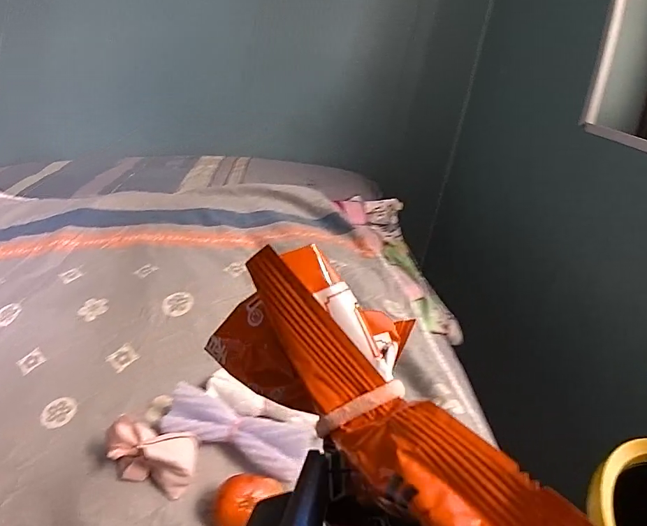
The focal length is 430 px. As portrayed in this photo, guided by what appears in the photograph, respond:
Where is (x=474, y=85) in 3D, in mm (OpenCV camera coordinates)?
(568, -745, 1568)

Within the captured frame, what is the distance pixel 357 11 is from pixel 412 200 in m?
0.84

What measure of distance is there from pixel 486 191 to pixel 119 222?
1.11 meters

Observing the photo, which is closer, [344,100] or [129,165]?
[129,165]

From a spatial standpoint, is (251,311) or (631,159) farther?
(631,159)

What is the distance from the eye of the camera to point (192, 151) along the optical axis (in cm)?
166.8

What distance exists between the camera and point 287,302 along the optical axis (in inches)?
4.98

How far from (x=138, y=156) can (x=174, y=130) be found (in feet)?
0.60

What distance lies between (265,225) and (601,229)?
2.256ft

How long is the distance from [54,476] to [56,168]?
1.51 meters

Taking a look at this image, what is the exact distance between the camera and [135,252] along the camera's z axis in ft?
2.33

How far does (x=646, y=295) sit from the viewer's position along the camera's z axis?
614 millimetres

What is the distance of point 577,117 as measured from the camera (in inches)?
34.94

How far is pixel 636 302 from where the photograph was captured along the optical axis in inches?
25.15

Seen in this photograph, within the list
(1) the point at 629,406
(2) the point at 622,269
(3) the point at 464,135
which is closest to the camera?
(1) the point at 629,406

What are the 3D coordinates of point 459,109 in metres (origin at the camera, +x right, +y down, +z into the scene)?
(0.524, -0.652, 1.630)

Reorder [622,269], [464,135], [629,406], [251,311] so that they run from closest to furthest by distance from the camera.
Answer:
1. [251,311]
2. [629,406]
3. [622,269]
4. [464,135]

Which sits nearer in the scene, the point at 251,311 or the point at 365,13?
the point at 251,311

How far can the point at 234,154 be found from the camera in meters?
1.68

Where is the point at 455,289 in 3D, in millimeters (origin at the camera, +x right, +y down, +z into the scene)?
(475, 89, 1510)

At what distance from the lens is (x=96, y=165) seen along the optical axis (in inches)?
57.62

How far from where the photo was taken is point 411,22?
4.875 ft

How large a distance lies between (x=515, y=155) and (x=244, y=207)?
81.6 centimetres
